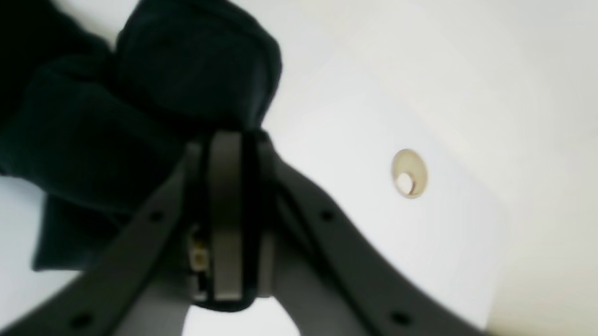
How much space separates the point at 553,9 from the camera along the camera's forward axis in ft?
1.647

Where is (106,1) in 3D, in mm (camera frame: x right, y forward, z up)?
(-191, 372, 166)

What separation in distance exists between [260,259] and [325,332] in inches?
1.25

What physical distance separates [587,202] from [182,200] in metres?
0.815

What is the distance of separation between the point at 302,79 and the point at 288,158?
103 mm

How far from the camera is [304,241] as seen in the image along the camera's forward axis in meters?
0.080

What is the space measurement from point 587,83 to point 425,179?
0.226m

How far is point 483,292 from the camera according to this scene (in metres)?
0.619

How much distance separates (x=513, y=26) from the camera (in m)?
0.534

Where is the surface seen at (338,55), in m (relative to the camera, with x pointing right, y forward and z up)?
(0.048, 0.533, 0.147)

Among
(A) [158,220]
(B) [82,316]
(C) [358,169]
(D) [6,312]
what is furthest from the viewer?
(C) [358,169]

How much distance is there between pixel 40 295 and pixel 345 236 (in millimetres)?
329

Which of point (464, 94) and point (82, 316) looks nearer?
point (82, 316)

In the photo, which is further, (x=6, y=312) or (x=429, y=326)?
(x=6, y=312)

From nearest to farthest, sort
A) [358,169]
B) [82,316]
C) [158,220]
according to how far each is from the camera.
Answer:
[82,316]
[158,220]
[358,169]

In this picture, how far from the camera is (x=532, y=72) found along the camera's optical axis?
576 mm

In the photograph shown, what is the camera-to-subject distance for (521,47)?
0.552 m

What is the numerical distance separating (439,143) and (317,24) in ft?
0.830

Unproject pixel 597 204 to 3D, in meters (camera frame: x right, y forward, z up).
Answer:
(0.486, 0.724, -0.061)

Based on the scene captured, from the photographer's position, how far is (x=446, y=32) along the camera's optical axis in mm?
568

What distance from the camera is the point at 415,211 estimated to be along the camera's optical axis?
567mm

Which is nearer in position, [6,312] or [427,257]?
[6,312]

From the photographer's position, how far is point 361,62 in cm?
55.7
